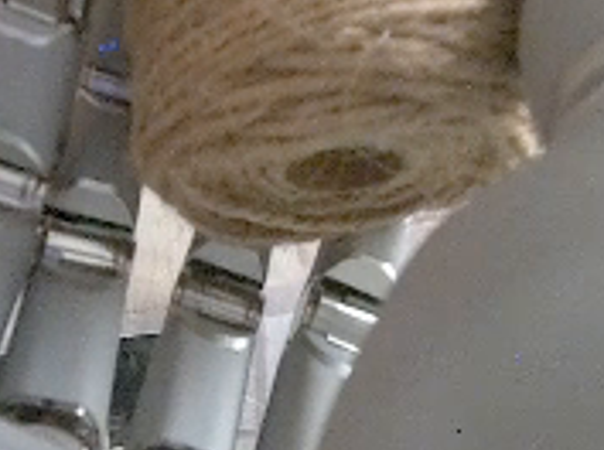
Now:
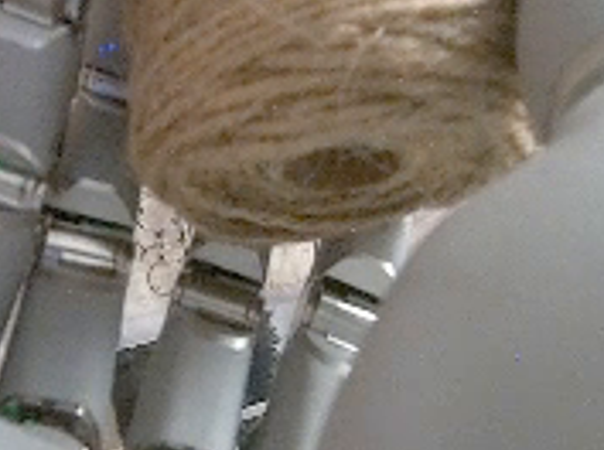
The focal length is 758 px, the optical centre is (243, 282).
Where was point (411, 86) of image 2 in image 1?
moved
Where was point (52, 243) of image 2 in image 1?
moved
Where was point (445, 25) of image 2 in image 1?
moved
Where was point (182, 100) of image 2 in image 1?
moved
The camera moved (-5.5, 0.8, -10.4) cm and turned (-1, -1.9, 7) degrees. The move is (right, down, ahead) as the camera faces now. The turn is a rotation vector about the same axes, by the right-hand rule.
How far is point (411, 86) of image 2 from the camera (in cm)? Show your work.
Match in image 1: it moved, so can't triangulate
Estimated depth ≈ 9.2 cm
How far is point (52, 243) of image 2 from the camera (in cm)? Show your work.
Match in image 1: it moved, so can't triangulate
Estimated depth ≈ 11.8 cm
